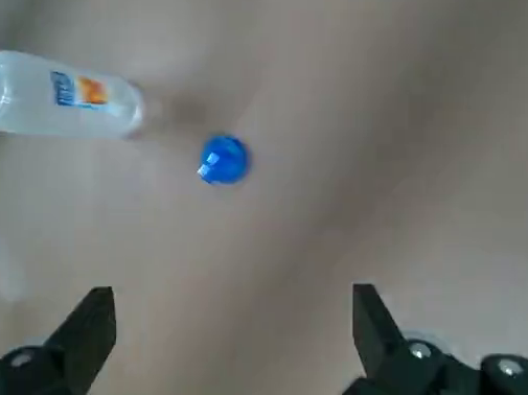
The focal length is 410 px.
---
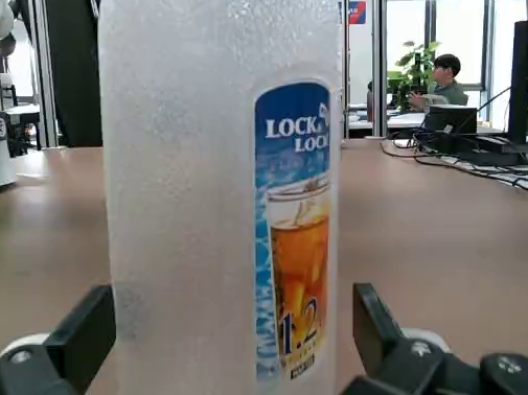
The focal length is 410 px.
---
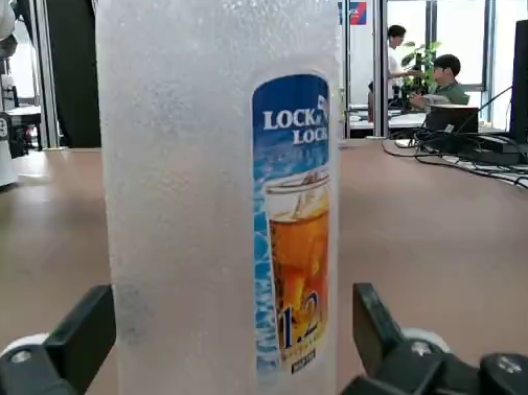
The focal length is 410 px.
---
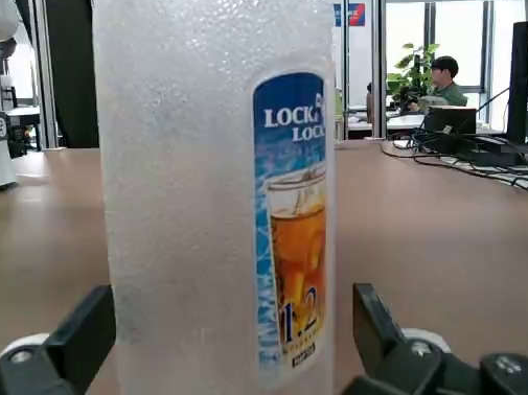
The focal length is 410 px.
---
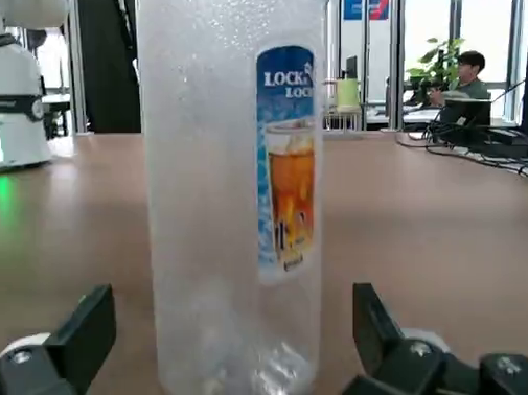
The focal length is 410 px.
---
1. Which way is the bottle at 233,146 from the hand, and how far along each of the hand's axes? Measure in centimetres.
0.2 centimetres to the left, 5.3 centimetres up, 2.0 centimetres forward.
